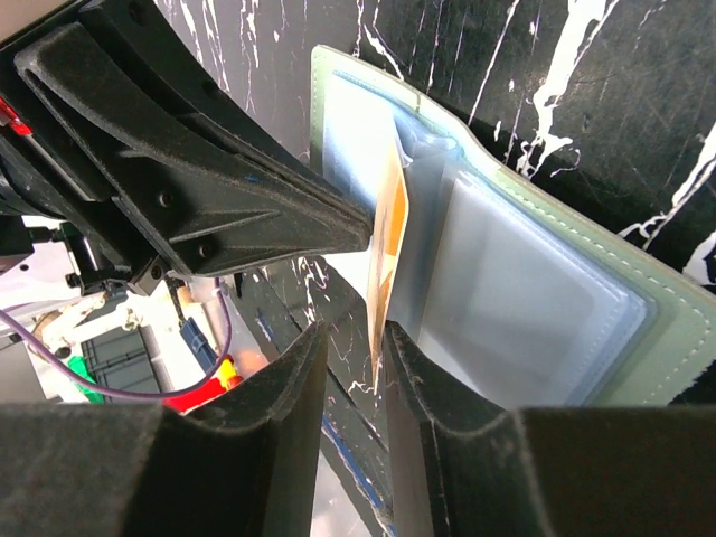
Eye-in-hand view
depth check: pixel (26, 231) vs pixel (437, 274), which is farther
Pixel (26, 231)
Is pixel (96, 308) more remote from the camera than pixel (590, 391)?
Yes
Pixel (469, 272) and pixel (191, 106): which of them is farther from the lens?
Pixel (191, 106)
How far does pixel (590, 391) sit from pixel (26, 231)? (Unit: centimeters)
~29.0 cm
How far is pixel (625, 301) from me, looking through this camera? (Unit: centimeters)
~9.1 cm
